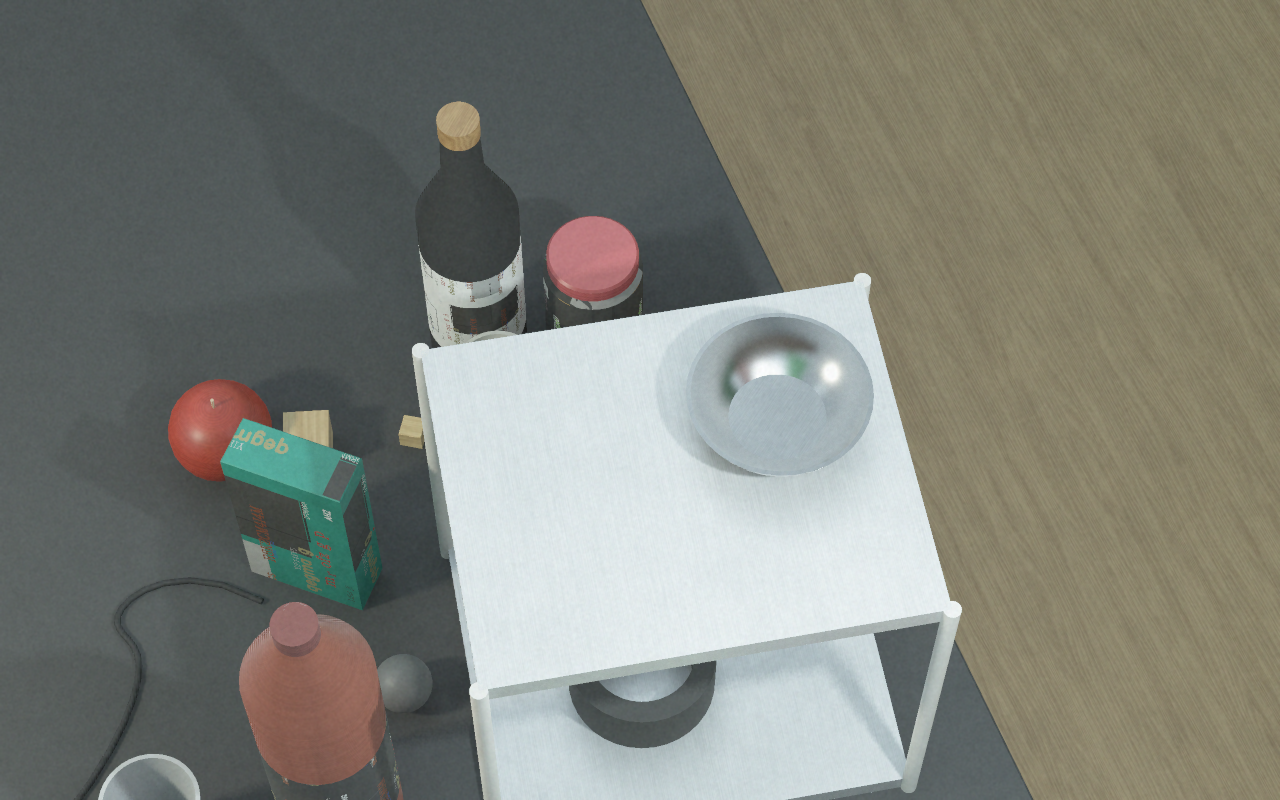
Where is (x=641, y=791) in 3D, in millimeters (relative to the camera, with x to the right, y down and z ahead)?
(1, 280, 1862)

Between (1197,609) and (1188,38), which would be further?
(1188,38)

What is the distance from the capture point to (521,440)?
1.682 meters

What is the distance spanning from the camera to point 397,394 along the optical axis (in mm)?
2042

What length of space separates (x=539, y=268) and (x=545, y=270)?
0.106 m

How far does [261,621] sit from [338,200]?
1.249 feet

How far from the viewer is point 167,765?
5.908 ft

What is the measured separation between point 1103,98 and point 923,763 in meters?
1.269

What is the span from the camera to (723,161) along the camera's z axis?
2.913 metres

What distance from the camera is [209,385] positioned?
1969mm

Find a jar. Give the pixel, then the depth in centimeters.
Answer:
(592, 273), 197.3 centimeters

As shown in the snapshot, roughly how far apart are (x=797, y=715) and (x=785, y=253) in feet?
3.406

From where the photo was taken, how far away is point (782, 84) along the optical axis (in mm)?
2967

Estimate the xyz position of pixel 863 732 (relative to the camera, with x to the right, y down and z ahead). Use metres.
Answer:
(0.162, 0.241, 1.885)

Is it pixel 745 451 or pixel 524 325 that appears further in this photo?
pixel 524 325

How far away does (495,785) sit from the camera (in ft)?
5.642

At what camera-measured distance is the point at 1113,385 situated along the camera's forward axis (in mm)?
2771

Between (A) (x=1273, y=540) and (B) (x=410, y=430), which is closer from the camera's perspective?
(B) (x=410, y=430)

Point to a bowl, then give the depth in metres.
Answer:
(779, 394), 1.695 metres
